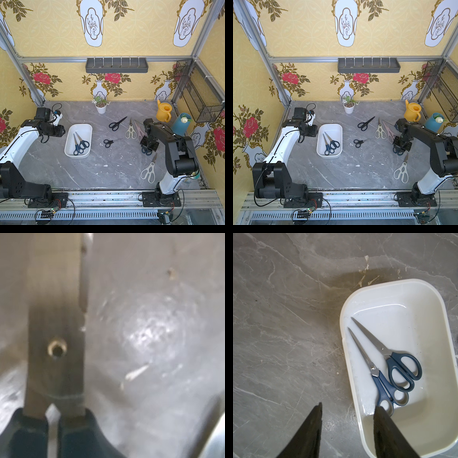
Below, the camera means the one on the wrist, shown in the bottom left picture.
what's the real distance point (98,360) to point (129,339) 1.3 cm.
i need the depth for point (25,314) 8.2 cm.
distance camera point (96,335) 9.2 cm.
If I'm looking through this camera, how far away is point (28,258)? 7.5 cm.
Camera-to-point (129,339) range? 9.6 cm.
